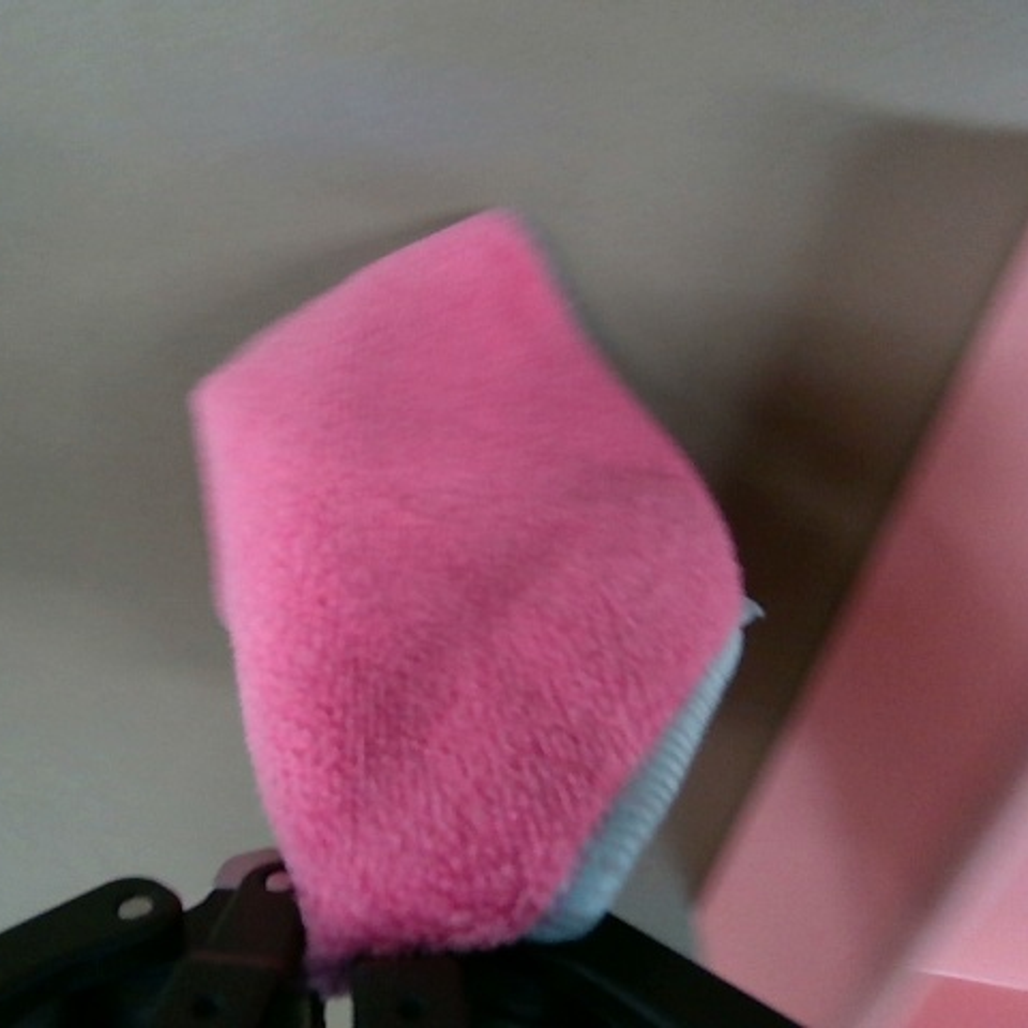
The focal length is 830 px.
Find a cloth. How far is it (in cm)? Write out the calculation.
Location: (459, 600)
Endpoints: (234, 660), (722, 519)
Span in the image = √((722 − 234)² + (660 − 519)²) = 508 px
True span ≈ 8.7 cm
Distance = focal length × true span ÷ span in the image = 830 × 8.7 ÷ 508 = 14.2 cm
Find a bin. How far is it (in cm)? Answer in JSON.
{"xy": [994, 686], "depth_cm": 19.7}
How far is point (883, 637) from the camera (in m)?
0.247
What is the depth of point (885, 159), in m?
0.214
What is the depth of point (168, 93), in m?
0.213
